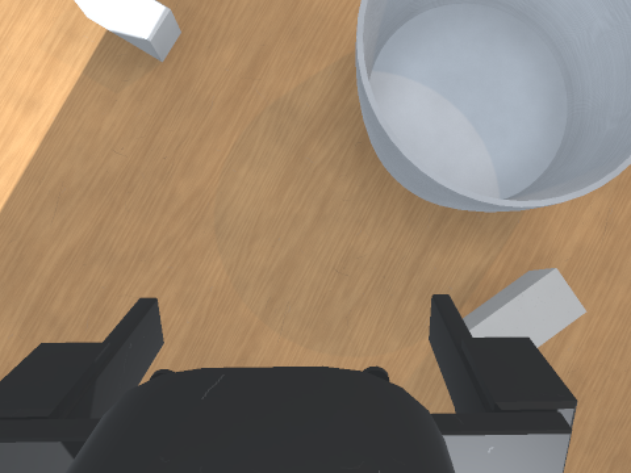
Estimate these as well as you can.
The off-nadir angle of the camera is 7 degrees.
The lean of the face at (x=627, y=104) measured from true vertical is 7 degrees.
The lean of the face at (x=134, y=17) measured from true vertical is 90 degrees.
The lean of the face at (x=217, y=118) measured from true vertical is 90 degrees.
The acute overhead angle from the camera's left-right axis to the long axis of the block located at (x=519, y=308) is 35 degrees.
